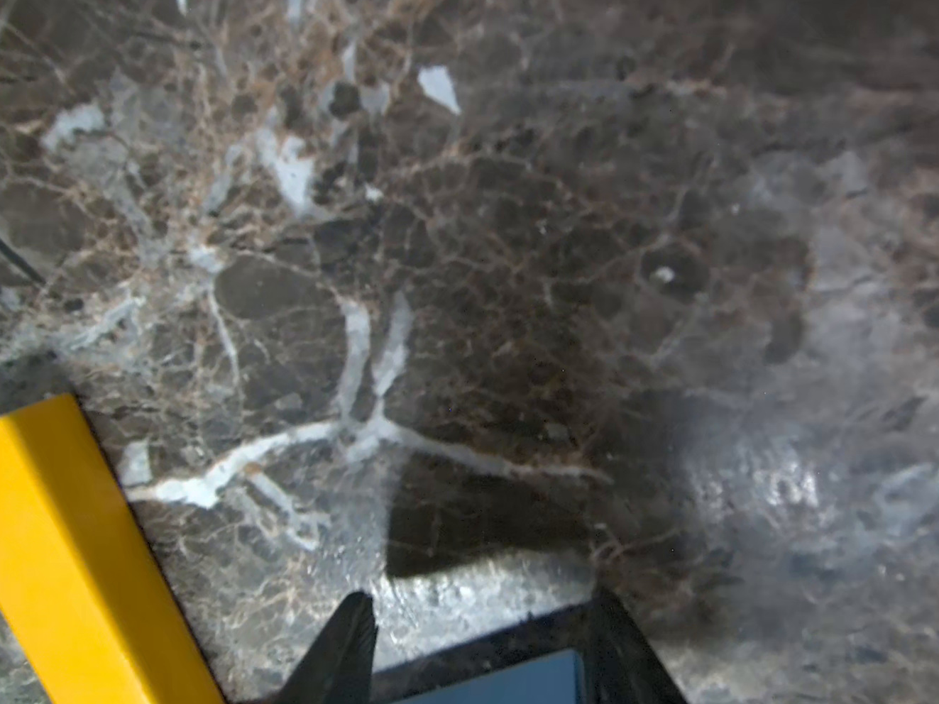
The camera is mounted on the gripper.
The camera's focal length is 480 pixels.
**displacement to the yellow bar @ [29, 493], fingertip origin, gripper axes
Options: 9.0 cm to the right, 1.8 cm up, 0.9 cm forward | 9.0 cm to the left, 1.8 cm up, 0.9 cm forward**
9.0 cm to the left, 1.8 cm up, 0.9 cm forward

